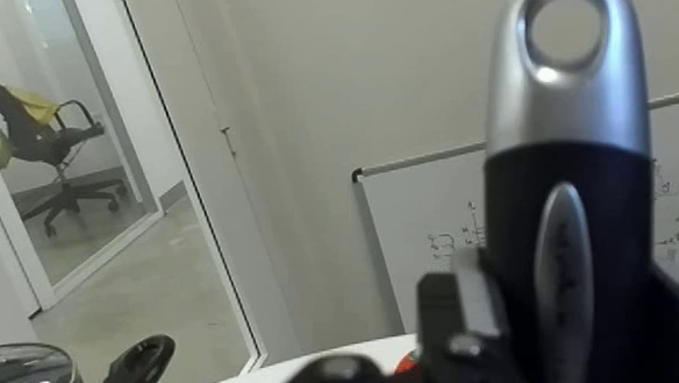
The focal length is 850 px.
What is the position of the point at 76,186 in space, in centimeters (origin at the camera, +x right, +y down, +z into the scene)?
(-99.0, -1.6, 331.7)

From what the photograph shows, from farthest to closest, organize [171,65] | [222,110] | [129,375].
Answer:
[222,110]
[171,65]
[129,375]

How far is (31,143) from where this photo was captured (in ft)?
10.409

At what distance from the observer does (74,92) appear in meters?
3.368

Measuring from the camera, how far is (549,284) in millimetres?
146

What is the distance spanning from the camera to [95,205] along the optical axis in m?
3.397

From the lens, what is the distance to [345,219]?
2106 millimetres

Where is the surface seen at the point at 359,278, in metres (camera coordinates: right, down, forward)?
(0.053, 0.221, 2.159)

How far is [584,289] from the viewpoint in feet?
0.471

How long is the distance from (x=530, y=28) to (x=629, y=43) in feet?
0.059

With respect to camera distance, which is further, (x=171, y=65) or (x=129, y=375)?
(x=171, y=65)

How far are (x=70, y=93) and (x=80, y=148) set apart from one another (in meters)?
0.210

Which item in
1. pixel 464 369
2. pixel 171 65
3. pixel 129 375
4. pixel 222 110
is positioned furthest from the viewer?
pixel 222 110

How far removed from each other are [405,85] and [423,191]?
0.865ft

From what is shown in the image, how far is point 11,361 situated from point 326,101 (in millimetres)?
1400

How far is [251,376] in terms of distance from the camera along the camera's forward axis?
784 mm

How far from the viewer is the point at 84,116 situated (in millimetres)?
3387

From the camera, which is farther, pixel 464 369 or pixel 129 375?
pixel 129 375

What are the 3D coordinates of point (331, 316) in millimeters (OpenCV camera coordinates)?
(-18, 322, 2205)

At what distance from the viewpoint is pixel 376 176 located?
204.6 cm

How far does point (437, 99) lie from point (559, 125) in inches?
71.84
